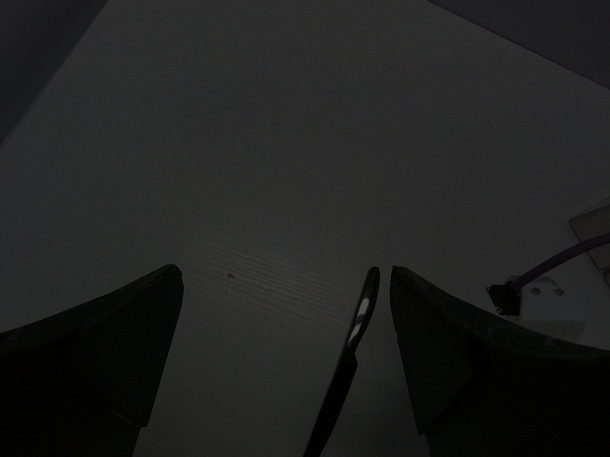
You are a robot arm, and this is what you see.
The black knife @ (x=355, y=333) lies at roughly 15.1 in from the camera.
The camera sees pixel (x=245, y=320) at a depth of 14.4 in.
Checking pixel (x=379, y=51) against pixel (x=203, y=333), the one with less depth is pixel (x=203, y=333).
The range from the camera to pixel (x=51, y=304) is 13.1 in.
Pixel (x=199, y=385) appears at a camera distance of 13.4 in.
